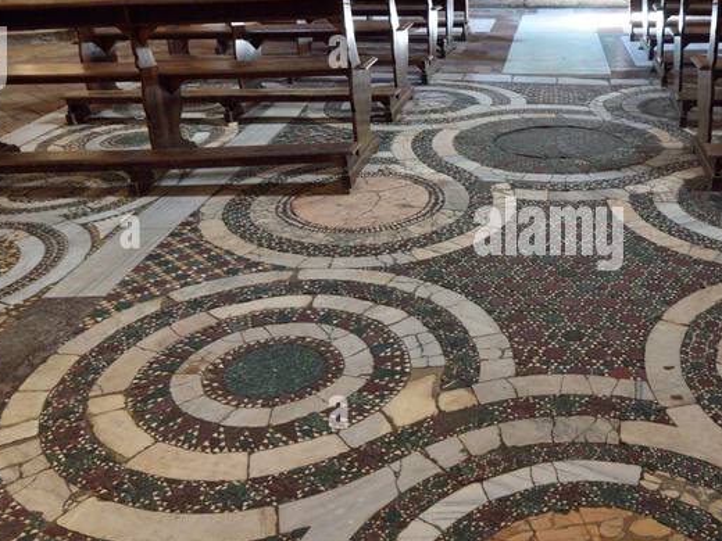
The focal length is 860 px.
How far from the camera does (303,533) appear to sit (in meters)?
2.19

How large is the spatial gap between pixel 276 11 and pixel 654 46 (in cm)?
420

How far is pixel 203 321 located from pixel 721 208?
2.39 metres

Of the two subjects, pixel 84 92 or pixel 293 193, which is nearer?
pixel 293 193

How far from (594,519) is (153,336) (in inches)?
71.3

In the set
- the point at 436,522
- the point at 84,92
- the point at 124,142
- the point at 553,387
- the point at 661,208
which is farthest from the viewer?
the point at 84,92

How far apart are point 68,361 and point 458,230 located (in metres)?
1.68

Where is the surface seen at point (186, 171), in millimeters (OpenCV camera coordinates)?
(-906, -543, 5111)

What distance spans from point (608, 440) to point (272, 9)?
3.15m

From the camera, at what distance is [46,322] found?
349 centimetres

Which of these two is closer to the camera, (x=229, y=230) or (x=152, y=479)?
(x=152, y=479)

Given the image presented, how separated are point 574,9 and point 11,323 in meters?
9.36

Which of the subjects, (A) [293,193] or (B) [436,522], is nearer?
(B) [436,522]

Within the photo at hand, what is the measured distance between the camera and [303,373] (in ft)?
9.57

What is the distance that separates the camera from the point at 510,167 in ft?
15.8

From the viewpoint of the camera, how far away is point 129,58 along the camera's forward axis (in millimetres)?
7793

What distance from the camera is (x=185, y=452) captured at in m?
2.59

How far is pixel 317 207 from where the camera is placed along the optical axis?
4.39 metres

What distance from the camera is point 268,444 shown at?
8.44 ft

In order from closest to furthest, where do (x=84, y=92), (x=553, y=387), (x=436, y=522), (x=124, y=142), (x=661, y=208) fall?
(x=436, y=522)
(x=553, y=387)
(x=661, y=208)
(x=124, y=142)
(x=84, y=92)

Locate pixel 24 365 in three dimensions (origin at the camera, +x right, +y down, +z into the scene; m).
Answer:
(-1.09, 0.33, 3.21)

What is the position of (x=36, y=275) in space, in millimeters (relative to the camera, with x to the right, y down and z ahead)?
(-1277, 27, 3923)

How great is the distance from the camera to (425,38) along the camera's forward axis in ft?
27.0
